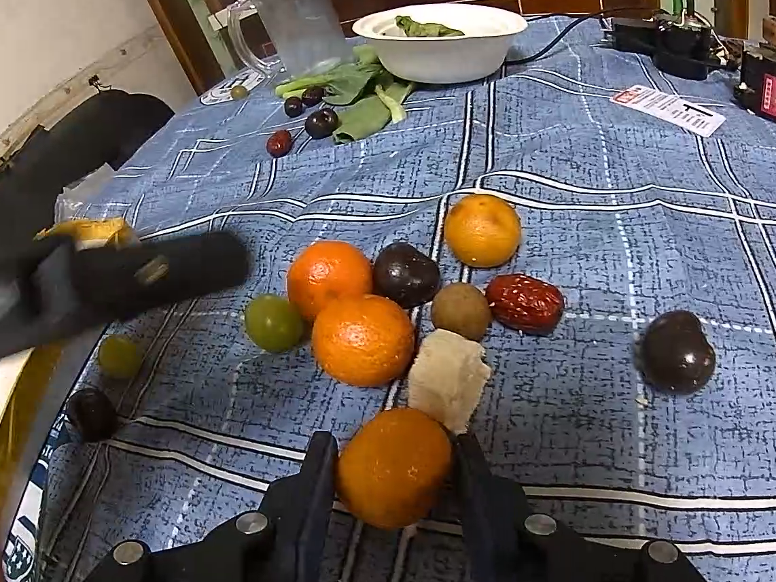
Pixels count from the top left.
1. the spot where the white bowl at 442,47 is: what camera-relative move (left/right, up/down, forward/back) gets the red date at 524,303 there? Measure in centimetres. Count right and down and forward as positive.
(-0.8, -20.6, +11.8)
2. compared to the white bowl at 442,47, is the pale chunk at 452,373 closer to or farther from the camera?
closer
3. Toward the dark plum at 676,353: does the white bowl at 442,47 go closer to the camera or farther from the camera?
closer
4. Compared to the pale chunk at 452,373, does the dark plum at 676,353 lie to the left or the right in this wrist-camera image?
right
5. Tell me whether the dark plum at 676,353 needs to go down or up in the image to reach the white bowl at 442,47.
up
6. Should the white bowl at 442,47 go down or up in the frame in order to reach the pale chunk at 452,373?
down
